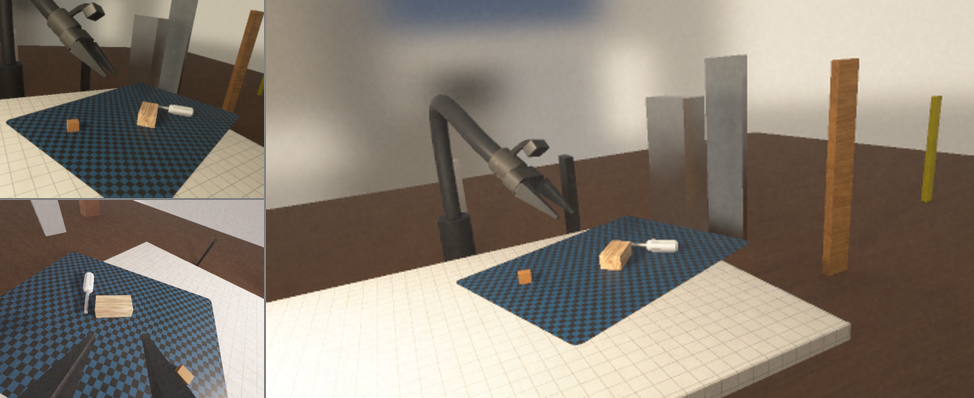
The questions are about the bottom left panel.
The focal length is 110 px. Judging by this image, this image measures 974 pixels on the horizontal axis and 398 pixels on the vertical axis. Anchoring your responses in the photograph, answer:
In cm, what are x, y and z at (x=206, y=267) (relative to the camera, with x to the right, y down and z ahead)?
(120.5, -50.8, 182.5)

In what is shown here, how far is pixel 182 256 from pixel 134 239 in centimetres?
91.3

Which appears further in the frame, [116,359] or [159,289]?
[159,289]

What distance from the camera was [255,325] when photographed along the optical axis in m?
0.314

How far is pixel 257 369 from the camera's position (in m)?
0.234

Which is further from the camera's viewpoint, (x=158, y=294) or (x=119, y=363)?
(x=158, y=294)

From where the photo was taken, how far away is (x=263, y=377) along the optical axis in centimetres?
22.6

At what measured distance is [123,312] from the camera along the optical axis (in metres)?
0.243

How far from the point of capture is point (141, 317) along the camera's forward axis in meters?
0.267

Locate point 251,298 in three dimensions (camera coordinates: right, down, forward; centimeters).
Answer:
(41.7, -0.1, 39.6)

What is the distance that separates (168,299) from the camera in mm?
324

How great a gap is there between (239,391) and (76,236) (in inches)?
89.17

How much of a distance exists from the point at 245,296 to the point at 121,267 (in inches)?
17.56

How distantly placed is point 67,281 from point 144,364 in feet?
0.943

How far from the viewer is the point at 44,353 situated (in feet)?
0.604

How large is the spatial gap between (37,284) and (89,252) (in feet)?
4.772

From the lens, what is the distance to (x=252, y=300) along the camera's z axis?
388mm

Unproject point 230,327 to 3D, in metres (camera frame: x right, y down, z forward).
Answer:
(0.262, 0.077, 0.295)

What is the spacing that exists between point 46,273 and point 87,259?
13.3 centimetres

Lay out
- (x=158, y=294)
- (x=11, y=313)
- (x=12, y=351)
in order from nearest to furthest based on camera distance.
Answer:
(x=12, y=351)
(x=11, y=313)
(x=158, y=294)

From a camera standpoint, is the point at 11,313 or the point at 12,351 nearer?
the point at 12,351

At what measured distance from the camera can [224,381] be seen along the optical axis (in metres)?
0.206

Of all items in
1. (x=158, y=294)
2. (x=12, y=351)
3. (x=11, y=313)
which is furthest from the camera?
(x=158, y=294)
